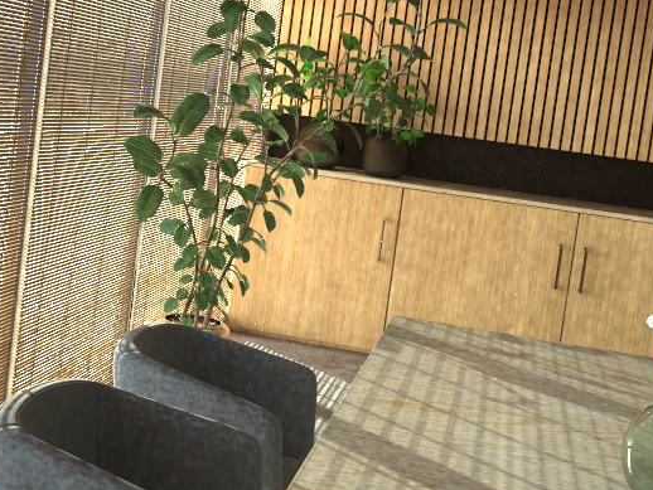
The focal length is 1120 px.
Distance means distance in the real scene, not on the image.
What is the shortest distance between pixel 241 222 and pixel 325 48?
2648mm

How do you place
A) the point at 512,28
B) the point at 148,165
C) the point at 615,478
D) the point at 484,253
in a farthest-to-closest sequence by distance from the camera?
1. the point at 512,28
2. the point at 484,253
3. the point at 148,165
4. the point at 615,478

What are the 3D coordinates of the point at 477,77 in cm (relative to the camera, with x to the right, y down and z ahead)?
(114, -127, 842)

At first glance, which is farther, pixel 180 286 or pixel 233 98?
pixel 180 286

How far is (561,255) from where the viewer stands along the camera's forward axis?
25.5 feet

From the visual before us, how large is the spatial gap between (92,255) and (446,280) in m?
3.32

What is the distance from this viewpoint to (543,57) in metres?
8.32

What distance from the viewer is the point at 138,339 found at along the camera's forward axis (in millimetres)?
3756

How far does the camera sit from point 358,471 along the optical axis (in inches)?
109

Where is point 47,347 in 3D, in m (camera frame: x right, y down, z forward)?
(-1.24, 0.45, 4.98)

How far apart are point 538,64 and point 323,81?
1.66 m

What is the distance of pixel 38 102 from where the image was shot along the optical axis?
14.8 feet

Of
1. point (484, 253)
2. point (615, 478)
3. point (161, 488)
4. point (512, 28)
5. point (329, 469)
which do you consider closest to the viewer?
point (329, 469)

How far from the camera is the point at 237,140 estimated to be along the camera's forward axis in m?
5.99

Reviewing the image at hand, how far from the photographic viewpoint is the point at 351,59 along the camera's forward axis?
8343 millimetres

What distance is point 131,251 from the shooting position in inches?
234

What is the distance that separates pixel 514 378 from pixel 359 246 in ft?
13.7

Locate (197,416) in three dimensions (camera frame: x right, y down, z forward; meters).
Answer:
(-0.37, 0.49, 3.26)

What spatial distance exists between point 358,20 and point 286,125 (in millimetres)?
1029

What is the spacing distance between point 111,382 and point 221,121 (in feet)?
6.94

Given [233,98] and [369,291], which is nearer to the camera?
[233,98]

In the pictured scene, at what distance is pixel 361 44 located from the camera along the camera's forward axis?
8.73 m
